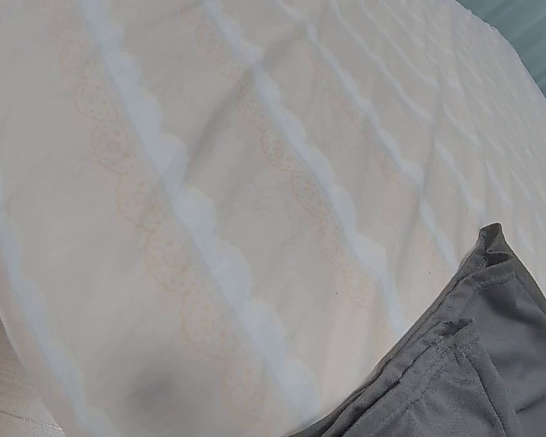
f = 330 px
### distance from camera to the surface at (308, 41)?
Relative to the camera, the surface at (308, 41) sits at a depth of 24.6 cm.

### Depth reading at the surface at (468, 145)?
Along the camera's viewing axis, the surface at (468, 145) is 30.6 cm out.

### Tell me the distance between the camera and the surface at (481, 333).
The range from the camera to the surface at (481, 333) is 18.1 cm.

